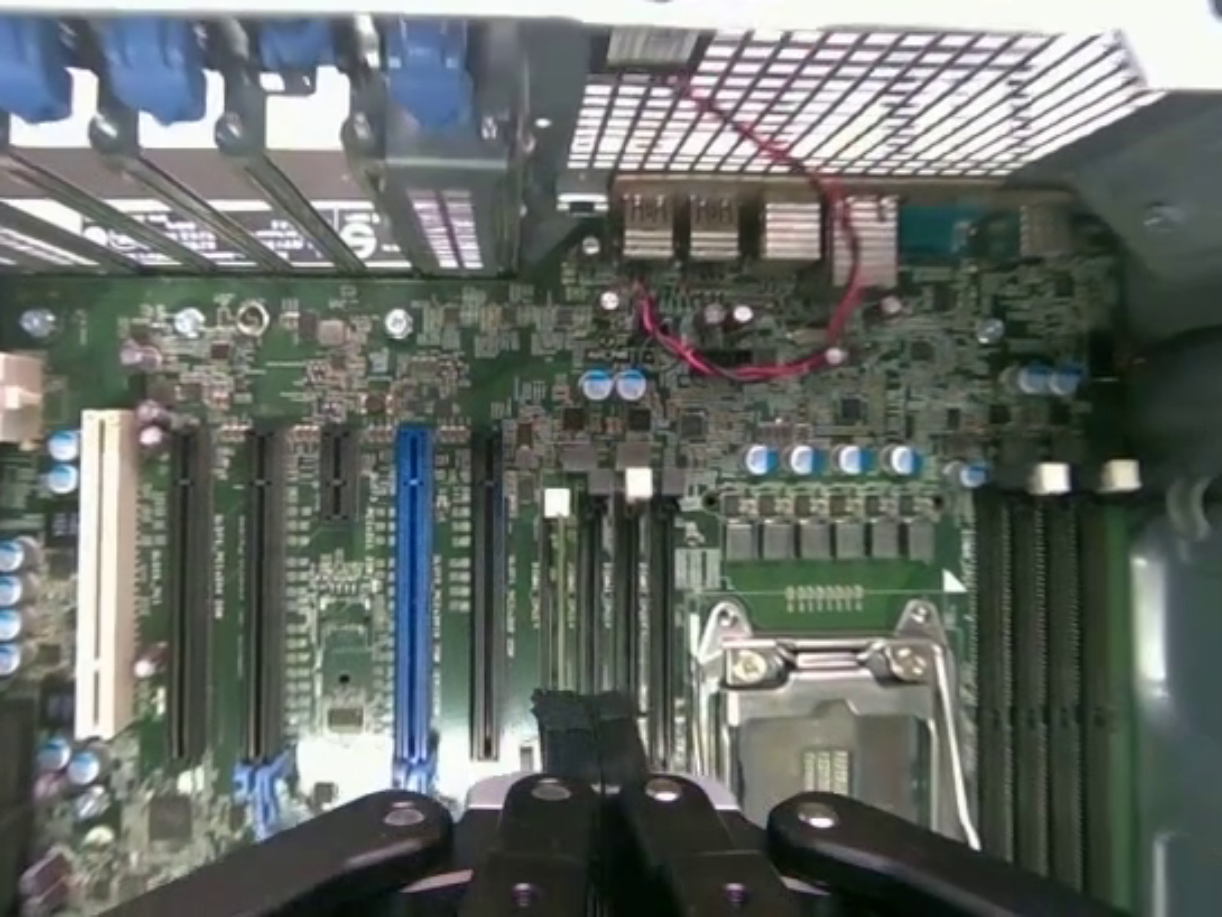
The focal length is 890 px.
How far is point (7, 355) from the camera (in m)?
0.24
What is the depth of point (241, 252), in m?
0.22
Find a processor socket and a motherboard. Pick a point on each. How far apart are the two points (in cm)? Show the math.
Processor socket: at (853, 716), depth ≈ 24.7 cm
Motherboard: at (326, 521), depth ≈ 24.5 cm
Difference in the image plane ≈ 15.7 cm
Depth difference = 24.7 − 24.5 = 0.2 cm
Total distance = √(difference in the image plane² + depth difference²) = √(15.7² + 0.2²) = 15.7 cm
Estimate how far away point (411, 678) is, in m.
0.24
